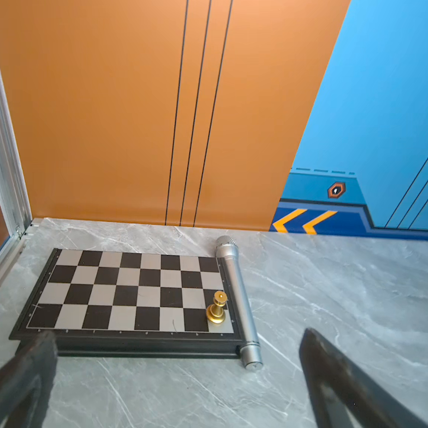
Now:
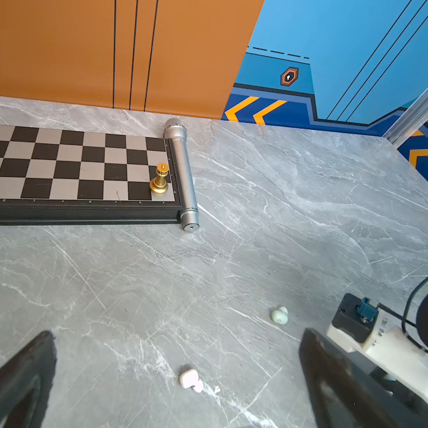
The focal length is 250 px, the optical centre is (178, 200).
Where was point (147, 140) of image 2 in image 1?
[200, 260]
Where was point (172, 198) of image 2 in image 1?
[230, 329]
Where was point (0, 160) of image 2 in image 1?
[67, 286]
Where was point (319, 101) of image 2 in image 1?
[373, 210]
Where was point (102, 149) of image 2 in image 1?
[158, 271]
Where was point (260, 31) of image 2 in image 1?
[303, 153]
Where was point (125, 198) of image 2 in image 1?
[181, 328]
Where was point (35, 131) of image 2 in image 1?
[99, 254]
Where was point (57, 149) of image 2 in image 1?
[117, 273]
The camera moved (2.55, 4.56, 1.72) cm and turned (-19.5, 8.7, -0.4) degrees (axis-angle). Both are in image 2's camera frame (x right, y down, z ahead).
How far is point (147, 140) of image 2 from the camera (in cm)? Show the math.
In image 1: (200, 260)
Lens distortion: small, but non-square pixels can throw off triangulation
Depth: about 46.3 cm
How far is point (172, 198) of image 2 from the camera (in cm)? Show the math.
In image 1: (230, 329)
Lens distortion: small, but non-square pixels can throw off triangulation
Depth: about 39.3 cm
